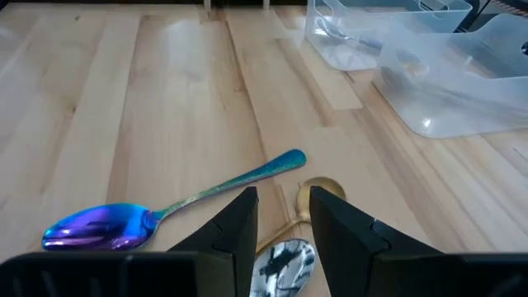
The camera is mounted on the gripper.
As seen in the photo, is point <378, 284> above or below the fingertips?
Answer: Below
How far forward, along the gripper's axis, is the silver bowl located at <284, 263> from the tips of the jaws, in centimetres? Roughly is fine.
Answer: 5 centimetres
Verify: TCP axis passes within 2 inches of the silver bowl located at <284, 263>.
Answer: No
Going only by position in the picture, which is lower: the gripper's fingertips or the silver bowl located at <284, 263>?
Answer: The silver bowl located at <284, 263>
